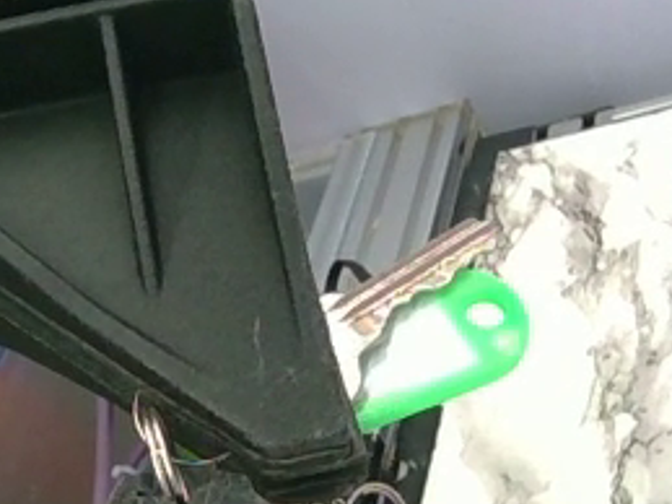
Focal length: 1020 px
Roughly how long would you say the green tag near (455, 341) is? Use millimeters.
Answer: Roughly 27 millimeters
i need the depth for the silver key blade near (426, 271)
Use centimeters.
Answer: Roughly 15.9 centimeters
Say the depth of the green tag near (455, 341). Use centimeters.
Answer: Roughly 15.2 centimeters
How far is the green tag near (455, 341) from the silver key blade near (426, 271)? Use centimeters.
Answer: Roughly 1.3 centimeters
